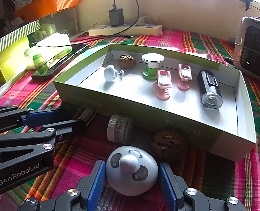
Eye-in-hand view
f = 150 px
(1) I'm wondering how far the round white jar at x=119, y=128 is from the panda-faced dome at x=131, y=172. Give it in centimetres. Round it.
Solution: 4 cm
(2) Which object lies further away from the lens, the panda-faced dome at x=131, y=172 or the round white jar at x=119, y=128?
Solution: the round white jar
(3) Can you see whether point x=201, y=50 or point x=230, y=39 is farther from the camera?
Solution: point x=230, y=39
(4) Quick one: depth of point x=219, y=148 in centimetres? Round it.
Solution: 11 cm
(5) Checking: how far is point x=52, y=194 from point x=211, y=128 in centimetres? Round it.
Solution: 16 cm
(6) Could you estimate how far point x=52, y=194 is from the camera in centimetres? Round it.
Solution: 10 cm
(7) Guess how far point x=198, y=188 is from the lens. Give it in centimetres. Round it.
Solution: 10 cm
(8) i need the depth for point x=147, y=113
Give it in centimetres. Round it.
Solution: 13 cm
